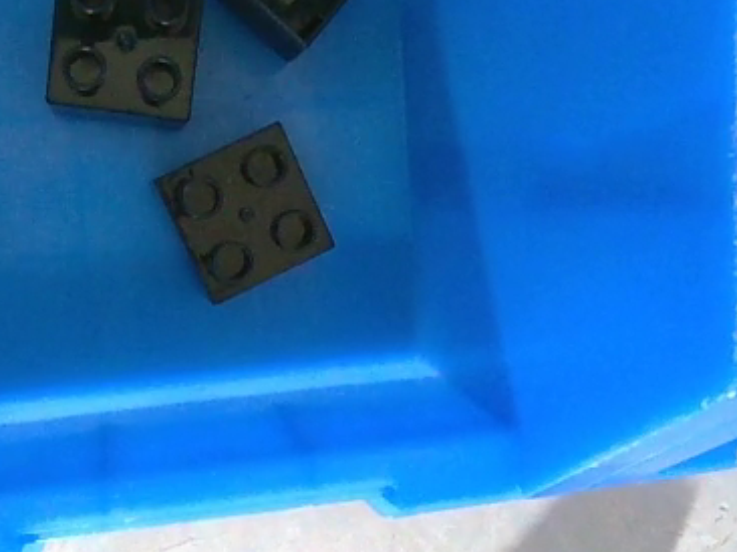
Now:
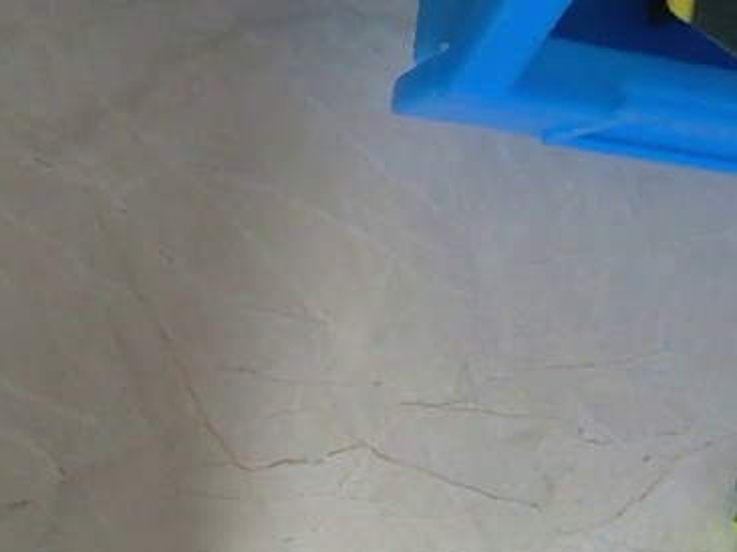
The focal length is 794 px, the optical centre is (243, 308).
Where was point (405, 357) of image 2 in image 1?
out of view
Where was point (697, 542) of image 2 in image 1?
out of view
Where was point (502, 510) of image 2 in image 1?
out of view
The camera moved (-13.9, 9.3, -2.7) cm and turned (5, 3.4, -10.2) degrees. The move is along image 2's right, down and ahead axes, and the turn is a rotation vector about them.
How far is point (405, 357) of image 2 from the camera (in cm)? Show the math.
Same point in image 1: out of view, so can't triangulate
Estimated depth ~ 22.3 cm
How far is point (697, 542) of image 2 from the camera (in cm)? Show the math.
Same point in image 1: out of view, so can't triangulate
Estimated depth ~ 24.7 cm
